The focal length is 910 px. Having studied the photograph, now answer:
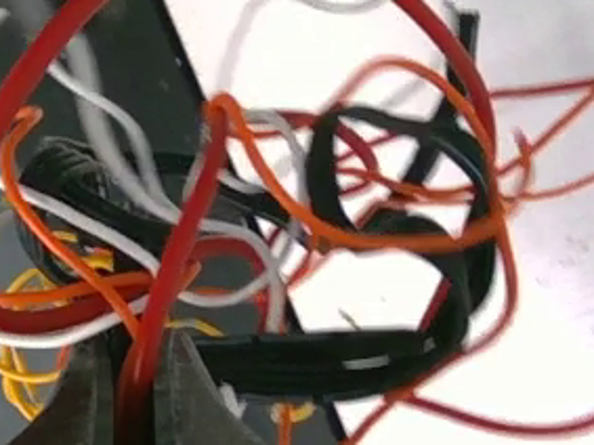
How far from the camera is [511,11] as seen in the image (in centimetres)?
33.7

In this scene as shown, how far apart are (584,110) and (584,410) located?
103 mm

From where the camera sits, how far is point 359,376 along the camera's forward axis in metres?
0.16

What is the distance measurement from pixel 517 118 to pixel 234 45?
0.13 metres

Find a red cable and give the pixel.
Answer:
(185, 231)

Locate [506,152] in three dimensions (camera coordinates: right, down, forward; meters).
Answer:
(0.073, -0.025, 0.340)

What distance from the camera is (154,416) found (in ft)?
0.34

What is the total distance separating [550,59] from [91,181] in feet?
0.73

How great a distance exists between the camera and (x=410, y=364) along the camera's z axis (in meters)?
0.16

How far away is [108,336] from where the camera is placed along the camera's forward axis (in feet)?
0.44

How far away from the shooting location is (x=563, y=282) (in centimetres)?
33.3

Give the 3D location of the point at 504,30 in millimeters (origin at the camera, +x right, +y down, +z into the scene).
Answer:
(72, -68, 338)

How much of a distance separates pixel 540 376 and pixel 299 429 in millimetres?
108

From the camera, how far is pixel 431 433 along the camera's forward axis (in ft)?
1.19

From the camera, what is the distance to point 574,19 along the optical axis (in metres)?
0.33
